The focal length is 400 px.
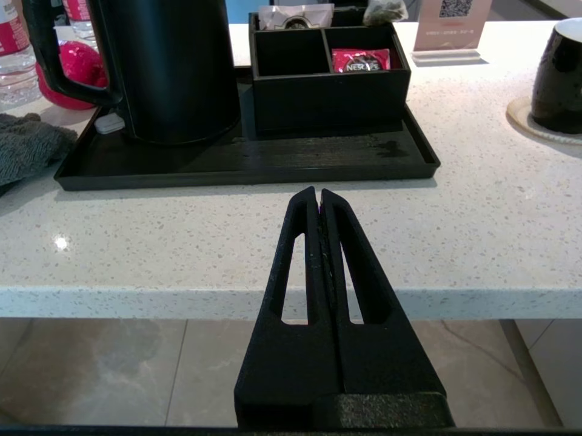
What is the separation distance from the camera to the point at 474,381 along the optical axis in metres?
1.070

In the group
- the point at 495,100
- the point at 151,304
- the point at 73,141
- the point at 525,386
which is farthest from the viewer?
the point at 525,386

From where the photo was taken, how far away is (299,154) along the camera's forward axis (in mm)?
399

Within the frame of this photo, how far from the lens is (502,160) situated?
0.390 m

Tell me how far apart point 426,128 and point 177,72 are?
0.267 meters

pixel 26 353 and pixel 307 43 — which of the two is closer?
pixel 307 43

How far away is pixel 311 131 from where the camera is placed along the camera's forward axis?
0.429 metres

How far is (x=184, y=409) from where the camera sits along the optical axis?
1041 mm

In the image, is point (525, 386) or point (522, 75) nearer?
point (522, 75)

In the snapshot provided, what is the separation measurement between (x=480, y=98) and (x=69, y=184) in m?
0.464

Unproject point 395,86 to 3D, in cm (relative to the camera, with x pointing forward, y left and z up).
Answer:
(41.2, -11.0, 13.7)

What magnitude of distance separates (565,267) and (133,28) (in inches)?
15.70

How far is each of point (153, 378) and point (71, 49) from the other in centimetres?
93.6

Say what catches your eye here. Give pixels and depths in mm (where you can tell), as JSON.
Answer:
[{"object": "matte black kettle", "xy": [174, 67], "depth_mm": 360}, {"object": "tea bag", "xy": [384, 9]}, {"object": "black cup", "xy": [581, 72], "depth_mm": 388}]

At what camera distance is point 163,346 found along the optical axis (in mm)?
1168

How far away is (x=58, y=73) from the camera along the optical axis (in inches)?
13.27

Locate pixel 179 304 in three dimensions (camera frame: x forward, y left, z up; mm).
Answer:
(287, 83, -64)

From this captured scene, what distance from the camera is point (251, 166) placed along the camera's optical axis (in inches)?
15.04
